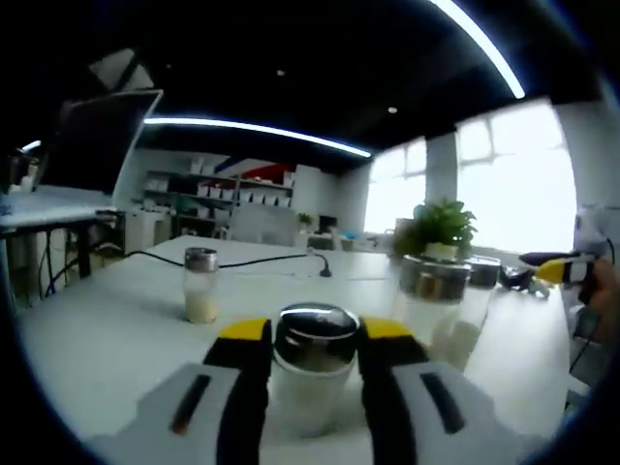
Q: Now find how far the surface at (453, 196) is from the surface at (354, 248). Answer in meters.
A: 1.68 m.
Q: Find the depth of the surface at (385, 155). Answer in meters.
A: 3.91 m.
Q: How far off is the surface at (294, 132) from whoever took this picture? Answer in meters.
A: 3.40 m.
Q: The surface at (427, 195) is less than 6 m from camera, true? Write 1 for yes and 0 for no.
A: 1
Q: What's the range from the camera to the surface at (430, 299)? Answer in meters.
A: 0.11 m.
